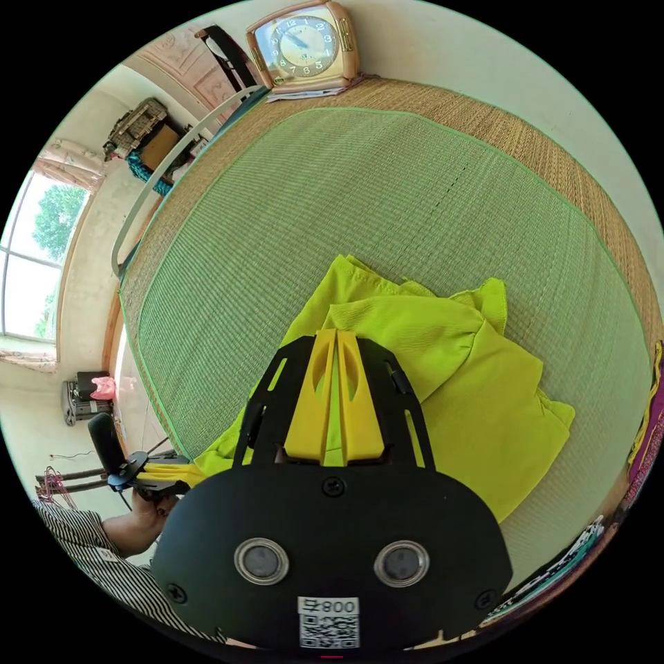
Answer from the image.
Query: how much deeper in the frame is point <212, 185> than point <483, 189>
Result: 15.4 cm.
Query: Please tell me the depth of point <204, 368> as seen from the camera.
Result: 24.6 cm.
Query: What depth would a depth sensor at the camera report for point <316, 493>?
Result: 4.3 cm.
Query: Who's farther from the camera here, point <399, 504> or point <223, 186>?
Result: Point <223, 186>.
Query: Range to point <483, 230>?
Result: 15.8 cm.
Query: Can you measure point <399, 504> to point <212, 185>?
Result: 56.4 cm.
